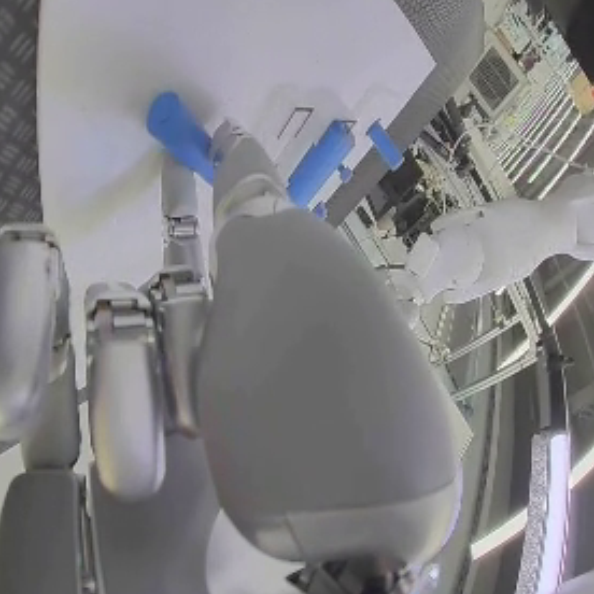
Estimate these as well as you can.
In this image, the depth of the spot at 233,50 is roughly 9.0 cm.
The vector from the spot at 394,33 to the spot at 235,44 has a length of 14.1 cm.
The distance from the camera to the spot at 394,33 minus the distance to the spot at 235,44 comes out to 7.8 cm.
The depth of the spot at 328,29 is 11.7 cm.
Along the camera's viewing axis, the spot at 112,80 is 6.5 cm out.
The spot at 388,35 appears at a camera distance of 16.2 cm.
The depth at the spot at 298,89 is 13.9 cm.
